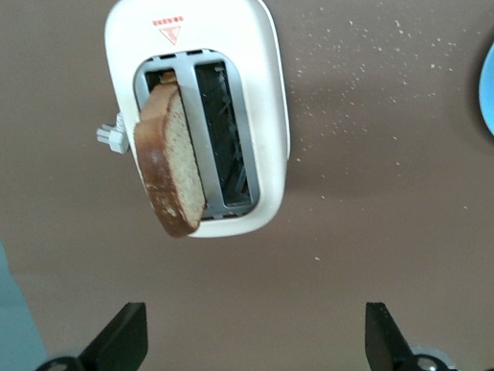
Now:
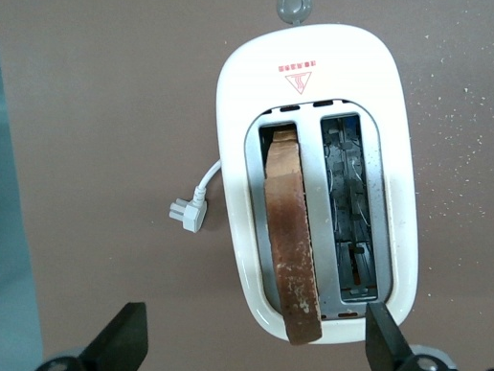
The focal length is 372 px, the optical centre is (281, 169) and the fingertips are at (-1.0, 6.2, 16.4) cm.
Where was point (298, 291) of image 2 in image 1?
[164, 202]
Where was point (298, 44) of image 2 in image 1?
[167, 1]
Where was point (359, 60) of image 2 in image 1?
[219, 15]
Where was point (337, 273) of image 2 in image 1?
[219, 185]
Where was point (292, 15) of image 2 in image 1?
out of view
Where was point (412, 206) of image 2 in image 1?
[273, 133]
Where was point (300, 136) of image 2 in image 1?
[178, 79]
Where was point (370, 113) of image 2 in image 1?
[231, 61]
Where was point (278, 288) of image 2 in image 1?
[151, 200]
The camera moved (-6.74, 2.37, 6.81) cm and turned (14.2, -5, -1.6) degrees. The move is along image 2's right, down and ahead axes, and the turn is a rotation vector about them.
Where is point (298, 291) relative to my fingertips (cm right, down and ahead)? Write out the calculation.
In image 1: (164, 202)
Lens distortion: small
Without the rotation = (164, 202) rotated by (-14.2, 5, 1.6) degrees = (192, 294)
Parallax in x = 192 - 298 = -106 px
Pixels from centre = 192 - 281 = -89 px
Depth = (focal length * move right - pixels from centre * move ahead) / parallax = (372 * (-6.74) - (-89) * 6.81) / (-106) = (-2507.28 - (-606.09)) / (-106) = -1901.19 / (-106) = 17.9 cm
Right of the camera = (x - centre x) * depth / focal length = (298 - 281) * 17.9 / 372 = 0.8 cm
Down from the camera = (y - centre y) * depth / focal length = (291 - 169) * 17.9 / 372 = 5.9 cm
From the fingertips = (right, down, depth) - fingertips = (0.8, 5.9, 17.9) - (-1.0, 6.2, 16.4) = (1.8, -0.3, 1.5) cm
Between the fingers? no
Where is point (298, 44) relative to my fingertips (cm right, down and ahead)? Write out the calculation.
In image 1: (167, 1)
Lens distortion: small
Without the rotation = (167, 1) rotated by (-14.2, 5, 1.6) degrees = (212, 103)
Parallax in x = 212 - 298 = -86 px
Pixels from centre = 212 - 281 = -69 px
Depth = (focal length * move right - pixels from centre * move ahead) / parallax = (372 * (-6.74) - (-69) * 6.81) / (-86) = (-2507.28 - (-469.89)) / (-86) = -2037.39 / (-86) = 23.7 cm
Right of the camera = (x - centre x) * depth / focal length = (298 - 281) * 23.7 / 372 = 1.1 cm
Down from the camera = (y - centre y) * depth / focal length = (44 - 169) * 23.7 / 372 = -8.0 cm
From the fingertips = (right, down, depth) - fingertips = (1.1, -8.0, 23.7) - (-1.0, 6.2, 16.4) = (2.1, -14.2, 7.3) cm
Between the fingers? no
